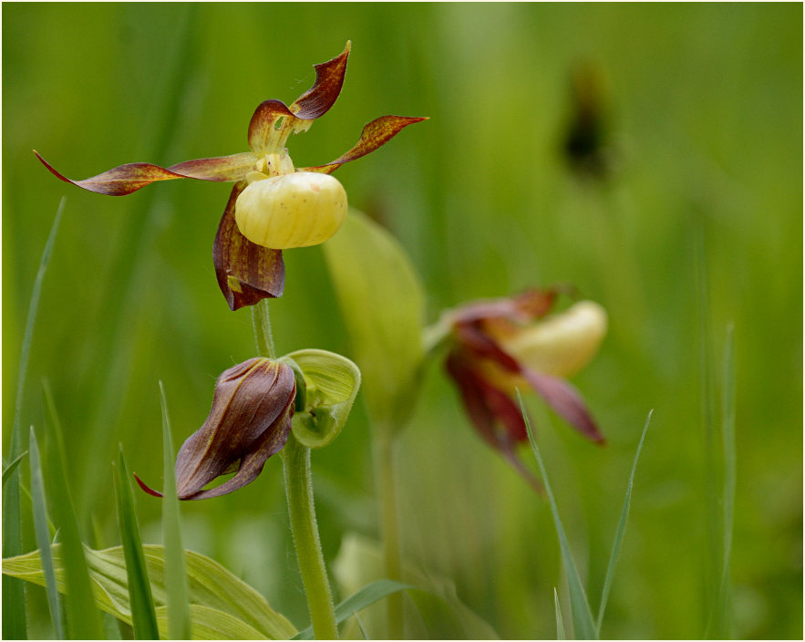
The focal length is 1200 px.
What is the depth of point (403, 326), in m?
0.40
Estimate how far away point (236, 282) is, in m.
0.26
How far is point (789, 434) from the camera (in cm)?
54.4
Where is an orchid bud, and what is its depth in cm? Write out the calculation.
Location: (238, 429)
Edges: (187, 499), (285, 364)
Size in pixels = sqrt((285 - 187)^2 + (499 - 364)^2) = 167 px
Real size ≈ 3.5 cm
Distance from the camera = focal length * real size / size in pixels = 1200 * 3.5 / 167 = 25.1 cm
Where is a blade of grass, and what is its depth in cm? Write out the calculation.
Location: (621, 529)
Edges: (599, 633), (650, 410)
Size in pixels = sqrt((650 - 599)^2 + (633 - 410)^2) = 229 px
Real size ≈ 4.4 cm
Distance from the camera = focal length * real size / size in pixels = 1200 * 4.4 / 229 = 23.1 cm
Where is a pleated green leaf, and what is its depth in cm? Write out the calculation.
Location: (379, 315)
Edges: (359, 212), (401, 426)
Size in pixels = sqrt((401 - 359)^2 + (426 - 212)^2) = 218 px
Real size ≈ 7.2 cm
Distance from the camera = focal length * real size / size in pixels = 1200 * 7.2 / 218 = 39.6 cm
